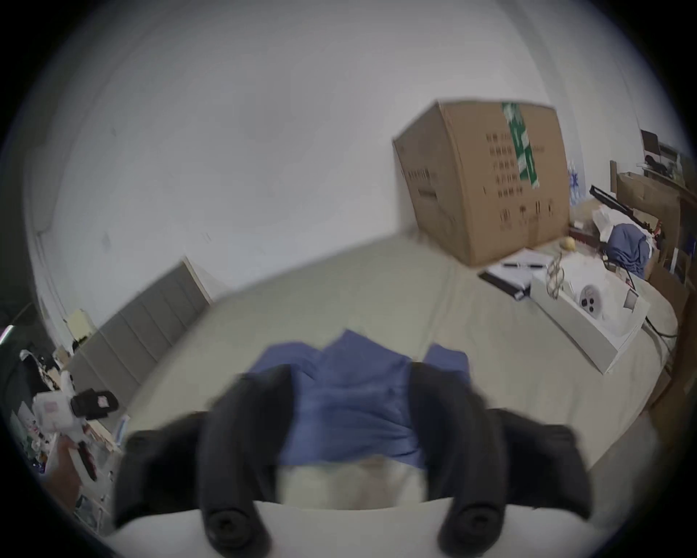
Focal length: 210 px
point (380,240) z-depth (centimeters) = 109.7
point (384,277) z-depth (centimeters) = 71.2
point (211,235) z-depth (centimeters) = 112.6
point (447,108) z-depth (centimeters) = 37.2
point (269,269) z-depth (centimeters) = 123.2
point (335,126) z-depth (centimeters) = 88.0
